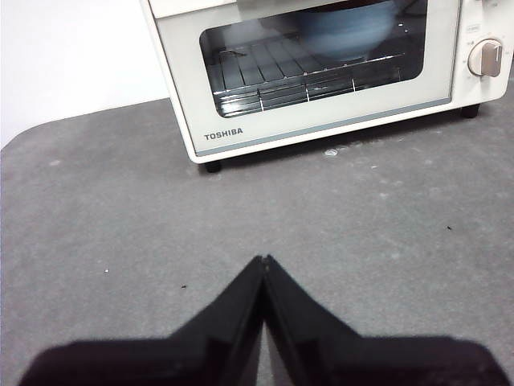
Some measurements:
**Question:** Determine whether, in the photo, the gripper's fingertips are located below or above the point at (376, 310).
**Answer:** Above.

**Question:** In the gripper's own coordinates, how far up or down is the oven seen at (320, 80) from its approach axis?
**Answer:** Up 4.9 centimetres.

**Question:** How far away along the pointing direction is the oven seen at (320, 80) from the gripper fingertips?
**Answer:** Approximately 28.3 centimetres.

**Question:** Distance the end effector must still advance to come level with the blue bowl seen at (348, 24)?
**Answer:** Approximately 27.7 centimetres.

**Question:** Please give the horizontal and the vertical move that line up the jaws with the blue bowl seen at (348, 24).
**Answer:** Right 8.3 centimetres, up 10.1 centimetres.

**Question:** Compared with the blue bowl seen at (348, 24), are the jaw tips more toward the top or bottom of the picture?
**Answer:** Bottom.

